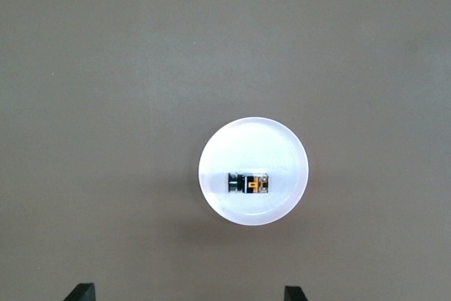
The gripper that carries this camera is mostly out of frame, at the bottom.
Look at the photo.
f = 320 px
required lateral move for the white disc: Right.
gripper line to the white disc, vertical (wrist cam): Up by 2.6 inches.
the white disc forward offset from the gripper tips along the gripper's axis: 15.5 inches.
